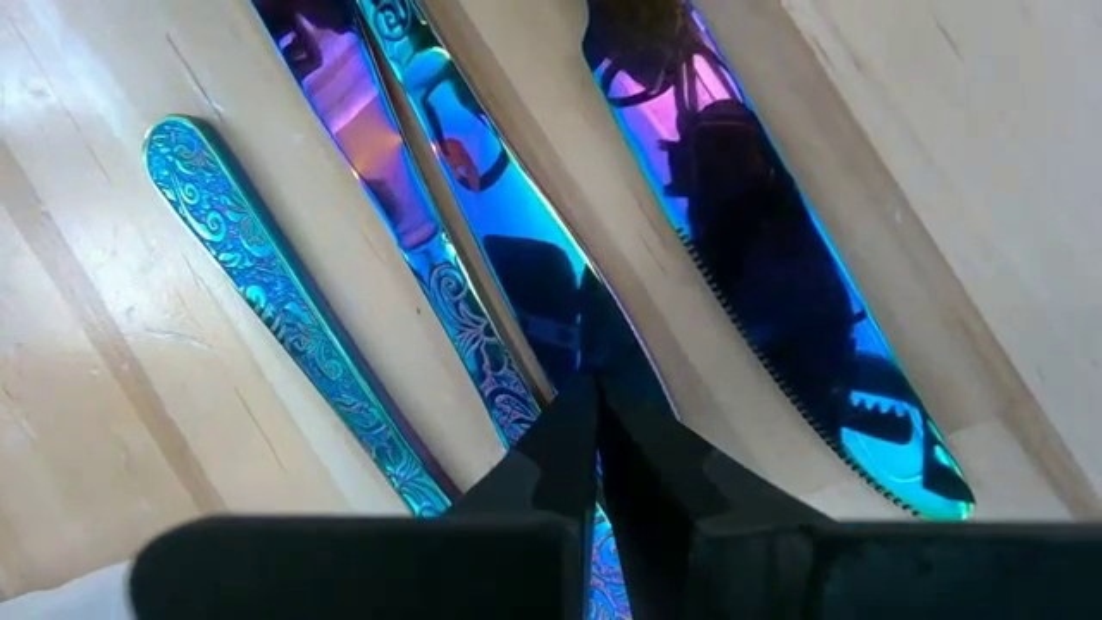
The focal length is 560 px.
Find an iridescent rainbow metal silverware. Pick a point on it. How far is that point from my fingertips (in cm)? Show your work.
Where the fingertips would meet: at (602, 403), depth ≈ 10.9 cm
Iridescent rainbow metal silverware: at (741, 216), depth ≈ 8.6 cm
Ahead = object depth - fingertip depth = 8.6 - 10.9 = -2.3 cm
Right of the fingertips ≈ 1.9 cm
Down from the fingertips ≈ -3.3 cm
Total distance = √(ahead² + right² + down²) = √((-2.3)² + 1.9² + (-3.3)²) = 4.4 cm
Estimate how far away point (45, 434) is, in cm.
14.7
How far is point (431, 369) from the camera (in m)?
0.111
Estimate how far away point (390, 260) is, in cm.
10.9
